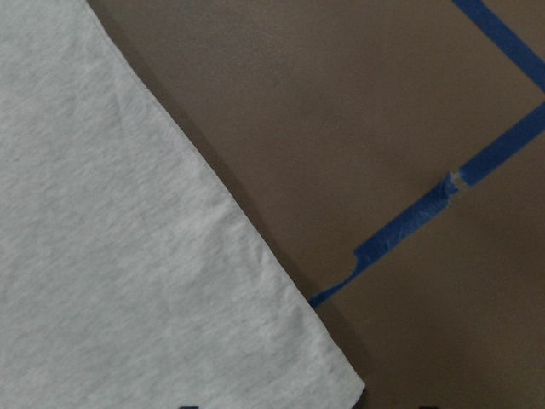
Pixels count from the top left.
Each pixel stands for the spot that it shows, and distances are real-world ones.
Operator: Please compute the straight-line distance between point (453, 87) and point (159, 166).
Robot: It's about 146 mm.
Operator: Can you tell how far point (34, 59) is from the camera?
Robot: About 220 mm from the camera.
Operator: Estimate depth: point (159, 166).
Robot: 198 mm or so.
Operator: What distance is point (124, 244) from the camera at?
Robot: 193 mm from the camera.
Operator: Can you see whether point (292, 31) or point (413, 387) is farther from the camera?
Robot: Point (292, 31) is the more distant one.
Operator: Quick one: depth of point (453, 87)?
Robot: Point (453, 87) sits about 183 mm away.
